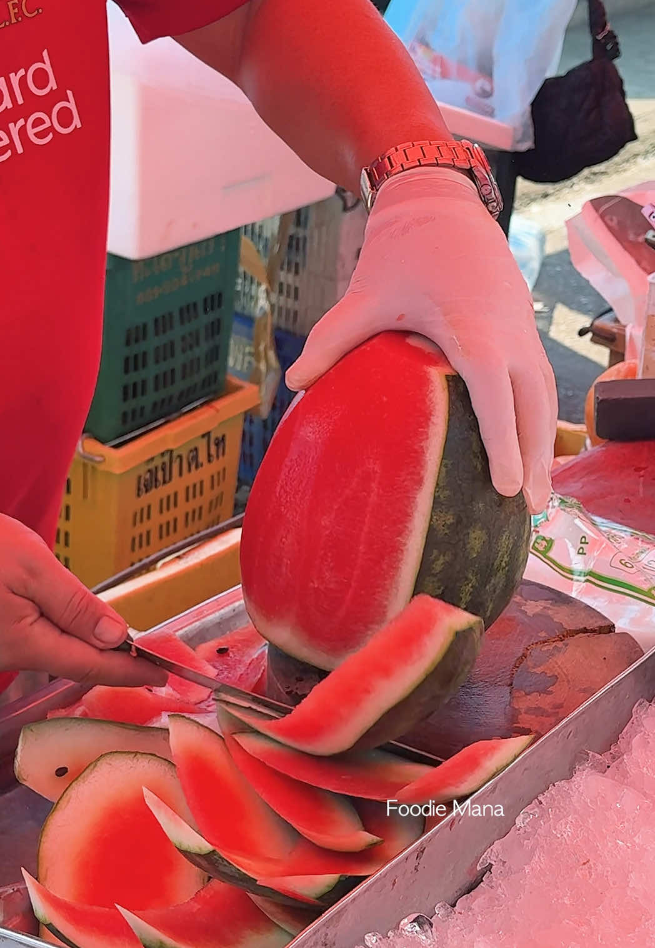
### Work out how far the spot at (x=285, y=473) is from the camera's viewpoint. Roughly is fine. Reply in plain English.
In camera coordinates, the spot at (x=285, y=473) has a depth of 105 centimetres.

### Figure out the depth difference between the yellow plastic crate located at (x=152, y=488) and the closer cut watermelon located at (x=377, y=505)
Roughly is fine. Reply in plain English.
With the cut watermelon located at (x=377, y=505) set to zero depth, the yellow plastic crate located at (x=152, y=488) sits at 103 centimetres.

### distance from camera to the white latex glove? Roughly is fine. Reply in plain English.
Looking through the camera, the white latex glove is about 108 centimetres away.

